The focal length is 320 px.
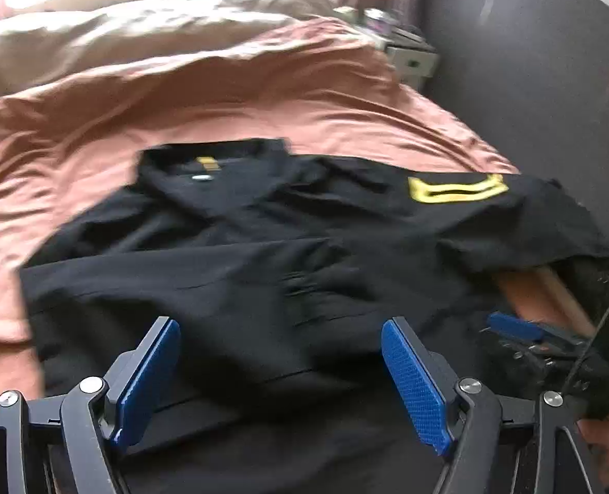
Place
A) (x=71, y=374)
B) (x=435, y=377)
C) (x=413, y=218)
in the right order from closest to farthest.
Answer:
(x=435, y=377) → (x=71, y=374) → (x=413, y=218)

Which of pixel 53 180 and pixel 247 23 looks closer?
pixel 53 180

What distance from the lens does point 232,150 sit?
18.92 inches

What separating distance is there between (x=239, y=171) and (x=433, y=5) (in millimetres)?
1617

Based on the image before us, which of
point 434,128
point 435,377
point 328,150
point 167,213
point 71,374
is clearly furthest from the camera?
point 434,128

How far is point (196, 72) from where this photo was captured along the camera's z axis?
52.5 cm

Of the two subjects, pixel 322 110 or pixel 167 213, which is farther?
pixel 322 110

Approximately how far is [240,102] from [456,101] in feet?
4.399

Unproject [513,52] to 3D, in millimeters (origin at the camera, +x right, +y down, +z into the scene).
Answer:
(1003, -877, 1030)

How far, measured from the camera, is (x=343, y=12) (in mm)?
837

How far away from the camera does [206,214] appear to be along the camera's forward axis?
15.25 inches

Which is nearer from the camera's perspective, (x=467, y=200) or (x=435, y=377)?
(x=435, y=377)

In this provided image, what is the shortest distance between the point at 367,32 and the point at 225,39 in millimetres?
845

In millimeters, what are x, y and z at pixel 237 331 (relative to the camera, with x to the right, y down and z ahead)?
(-65, 85, 303)

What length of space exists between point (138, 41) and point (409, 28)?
4.366 feet

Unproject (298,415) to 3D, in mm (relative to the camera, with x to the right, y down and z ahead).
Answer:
(-3, 159, 269)

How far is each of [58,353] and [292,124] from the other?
53.0 centimetres

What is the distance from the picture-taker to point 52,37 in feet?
1.580

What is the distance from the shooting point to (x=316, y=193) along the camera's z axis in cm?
44.1

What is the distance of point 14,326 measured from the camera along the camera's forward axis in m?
0.246

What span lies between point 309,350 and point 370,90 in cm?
60.3

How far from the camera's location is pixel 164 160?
41.8 centimetres

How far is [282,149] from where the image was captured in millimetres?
466
